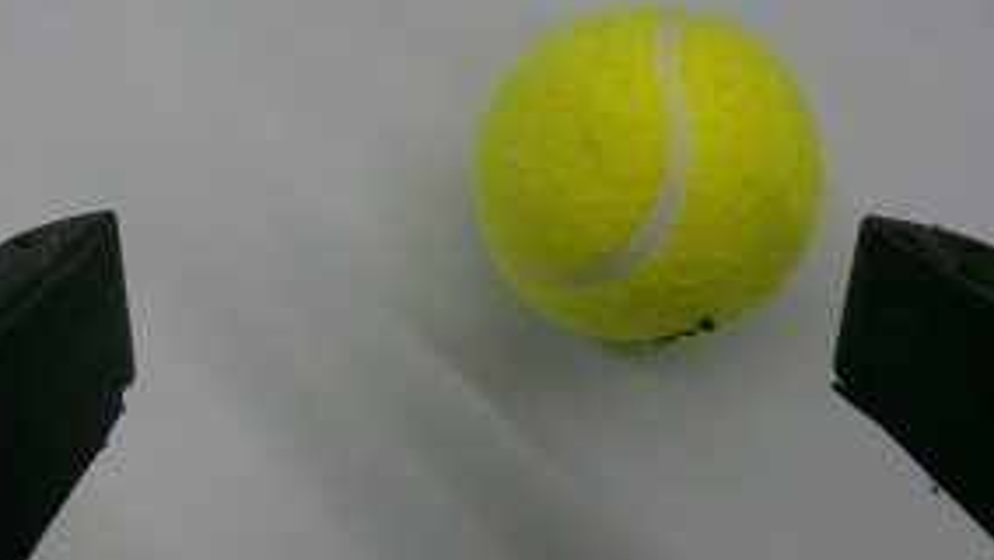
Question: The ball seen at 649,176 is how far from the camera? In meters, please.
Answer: 0.124 m

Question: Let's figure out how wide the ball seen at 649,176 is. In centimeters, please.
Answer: 6.1 cm

